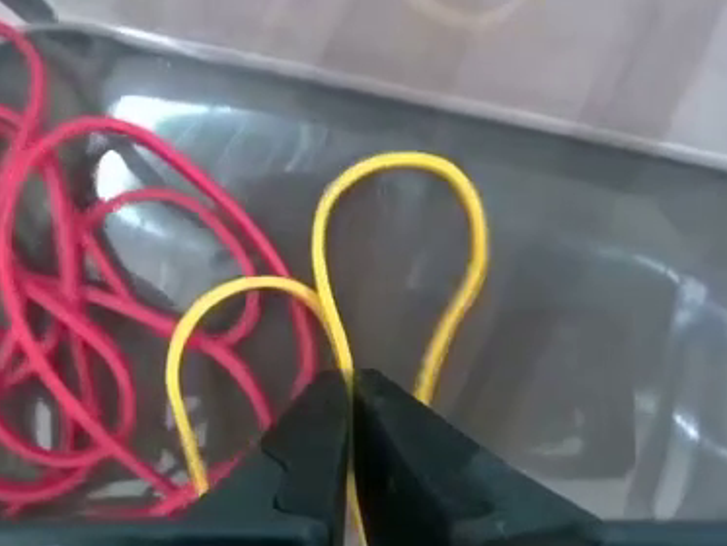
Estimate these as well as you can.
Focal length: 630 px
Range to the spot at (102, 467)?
I'd estimate 4.7 inches.
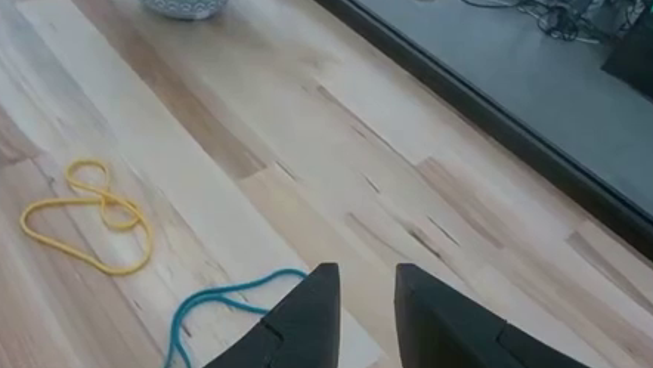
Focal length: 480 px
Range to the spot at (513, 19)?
I'd estimate 104.4 inches.
